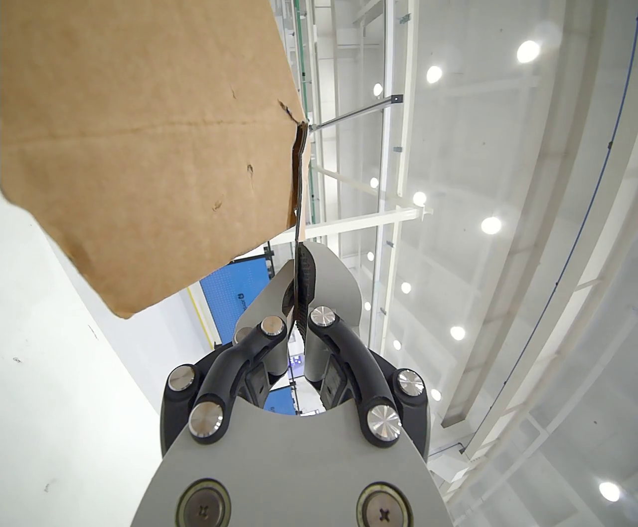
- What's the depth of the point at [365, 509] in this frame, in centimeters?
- 4.4 cm
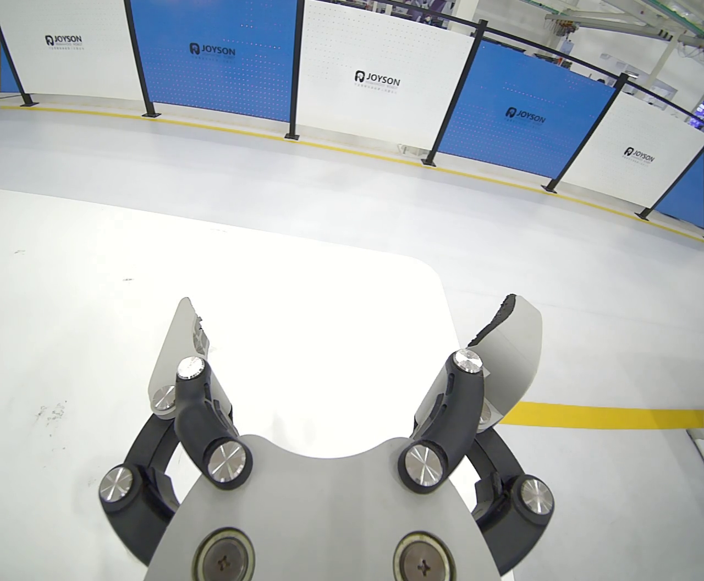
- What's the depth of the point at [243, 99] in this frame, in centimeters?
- 188.6 cm
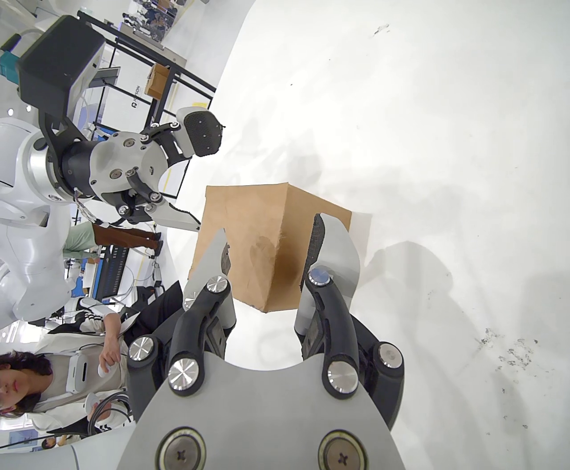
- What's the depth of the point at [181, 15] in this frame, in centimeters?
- 335.9 cm
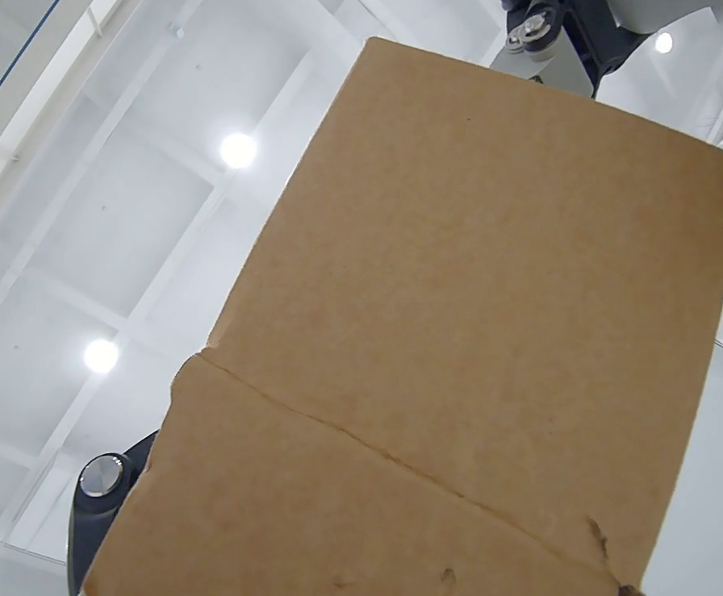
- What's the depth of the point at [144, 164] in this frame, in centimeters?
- 315.1 cm
